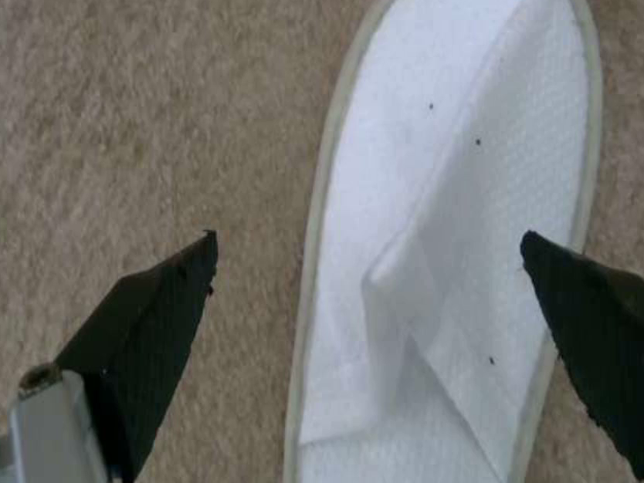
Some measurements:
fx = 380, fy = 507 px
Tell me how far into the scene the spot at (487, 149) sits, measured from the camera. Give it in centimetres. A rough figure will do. Close to 13 centimetres.
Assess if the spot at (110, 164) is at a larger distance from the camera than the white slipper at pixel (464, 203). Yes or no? yes
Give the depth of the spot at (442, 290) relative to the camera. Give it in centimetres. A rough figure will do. I'd estimate 13 centimetres.
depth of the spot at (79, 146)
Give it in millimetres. It's roughly 191 millimetres from the lens.
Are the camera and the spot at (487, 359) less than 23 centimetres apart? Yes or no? yes
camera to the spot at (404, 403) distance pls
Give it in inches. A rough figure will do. The spot at (404, 403) sits about 5 inches away.
